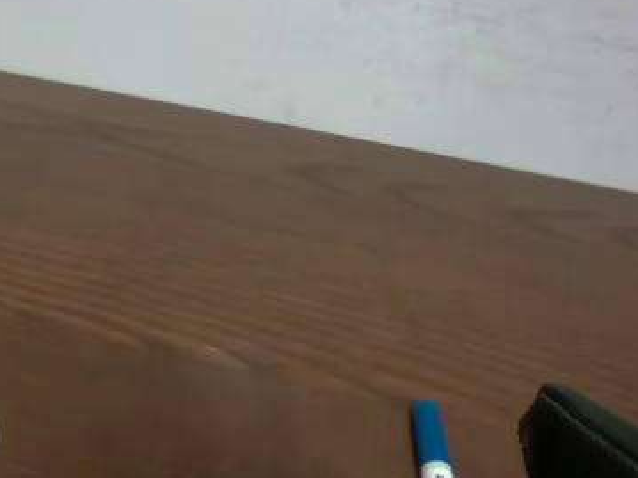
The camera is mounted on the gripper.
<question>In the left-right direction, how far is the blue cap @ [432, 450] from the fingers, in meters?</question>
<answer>0.087 to the right</answer>
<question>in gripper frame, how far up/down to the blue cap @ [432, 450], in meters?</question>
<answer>0.154 down</answer>
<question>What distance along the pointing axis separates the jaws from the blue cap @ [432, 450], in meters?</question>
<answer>0.127</answer>
